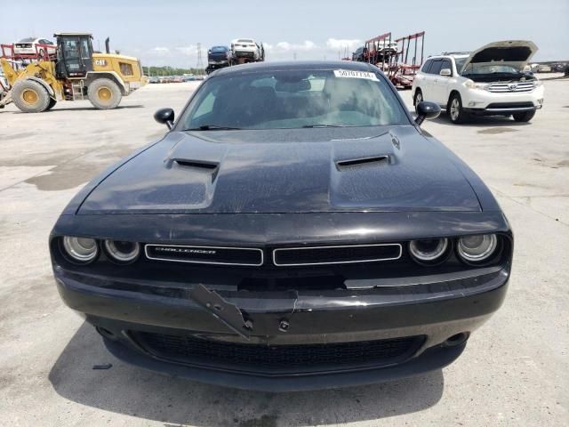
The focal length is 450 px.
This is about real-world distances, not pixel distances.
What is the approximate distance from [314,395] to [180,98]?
74.2 ft

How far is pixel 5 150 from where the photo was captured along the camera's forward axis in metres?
9.38

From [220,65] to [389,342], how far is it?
118 feet

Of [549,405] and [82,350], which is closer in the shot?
[549,405]

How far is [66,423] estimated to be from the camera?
6.35 feet

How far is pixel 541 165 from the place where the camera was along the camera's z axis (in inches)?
264

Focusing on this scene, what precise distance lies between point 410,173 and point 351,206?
1.52 feet

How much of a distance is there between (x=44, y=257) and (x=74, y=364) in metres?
1.69

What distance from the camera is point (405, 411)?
1947mm

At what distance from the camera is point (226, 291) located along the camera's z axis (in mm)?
1648

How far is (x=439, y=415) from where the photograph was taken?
1911 millimetres

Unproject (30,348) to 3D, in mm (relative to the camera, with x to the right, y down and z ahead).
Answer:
(-1418, 753, 2494)

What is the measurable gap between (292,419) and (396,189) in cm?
107

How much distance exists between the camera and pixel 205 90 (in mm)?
3422

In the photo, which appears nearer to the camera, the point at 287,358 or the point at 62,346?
the point at 287,358

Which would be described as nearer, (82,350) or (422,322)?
(422,322)

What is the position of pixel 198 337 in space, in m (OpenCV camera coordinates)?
(-0.33, 0.48, 1.73)

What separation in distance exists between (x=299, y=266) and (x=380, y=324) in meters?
0.36

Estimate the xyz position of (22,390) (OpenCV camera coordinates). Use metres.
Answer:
(-1.27, 0.86, 2.16)

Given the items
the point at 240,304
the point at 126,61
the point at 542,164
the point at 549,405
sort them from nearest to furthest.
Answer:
1. the point at 240,304
2. the point at 549,405
3. the point at 542,164
4. the point at 126,61

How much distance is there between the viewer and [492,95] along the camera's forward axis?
10.2m

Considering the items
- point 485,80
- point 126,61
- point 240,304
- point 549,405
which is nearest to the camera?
point 240,304

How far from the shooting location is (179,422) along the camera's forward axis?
75.2 inches
